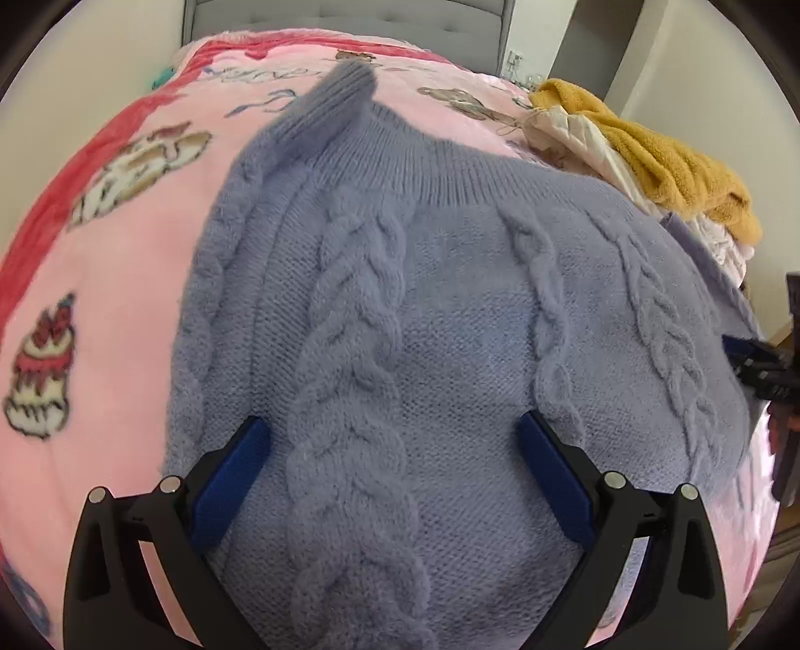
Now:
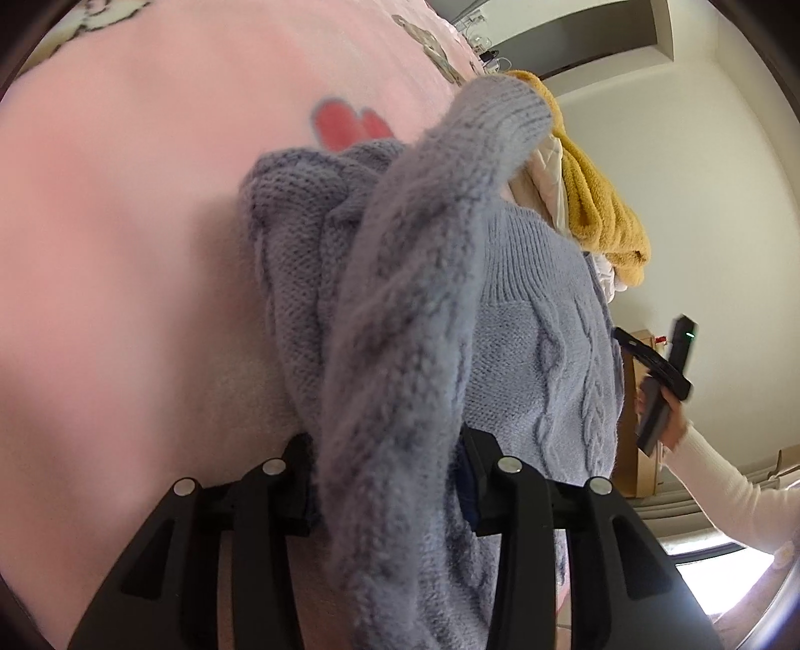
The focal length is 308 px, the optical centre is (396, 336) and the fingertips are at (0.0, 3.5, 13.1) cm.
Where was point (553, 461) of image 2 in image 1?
[558, 384]
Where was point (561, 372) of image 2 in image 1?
[551, 261]
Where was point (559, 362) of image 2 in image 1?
[543, 250]
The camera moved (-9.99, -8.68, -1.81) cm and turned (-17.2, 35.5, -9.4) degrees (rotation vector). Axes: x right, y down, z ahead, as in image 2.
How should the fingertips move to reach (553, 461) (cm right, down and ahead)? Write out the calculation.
In image 1: (558, 384)
Lens distortion: significant, but it mostly cancels in the depth
Without the rotation = (558, 384) rotated by (17.2, -35.5, 9.4) degrees = (352, 296)
Shift in x = 352 - 553 = -201 px
Pixels from centre = 352 - 396 = -44 px
Depth = (focal length * move right - pixels from centre * move ahead) / shift = (308 * (-9.99) - (-44) * (-1.81)) / (-201) = (-3076.92 - 79.64) / (-201) = -3156.56 / (-201) = 15.7 cm
Right of the camera: about 9.4 cm
Down from the camera: about 7.5 cm
Offset = (right, down, depth) - fingertips = (9.4, 7.5, 15.7) - (0.0, 3.5, 13.1) = (9.4, 4.0, 2.6) cm
Between the fingers? no
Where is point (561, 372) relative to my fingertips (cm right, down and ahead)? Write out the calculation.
In image 1: (551, 261)
Lens distortion: significant, but it mostly cancels in the depth
Without the rotation = (551, 261) rotated by (17.2, -35.5, 9.4) degrees = (371, 177)
Shift in y = 177 - 372 = -195 px
Pixels from centre = 177 - 336 = -159 px
Depth = (focal length * move down - pixels from centre * move ahead) / shift = (308 * (-8.68) - (-159) * (-1.81)) / (-195) = (-2673.44 - 287.79) / (-195) = -2961.23 / (-195) = 15.2 cm
Right of the camera: about 9.1 cm
Down from the camera: about 2.0 cm
Offset = (right, down, depth) - fingertips = (9.1, 2.0, 15.2) - (0.0, 3.5, 13.1) = (9.1, -1.5, 2.1) cm
Between the fingers? no
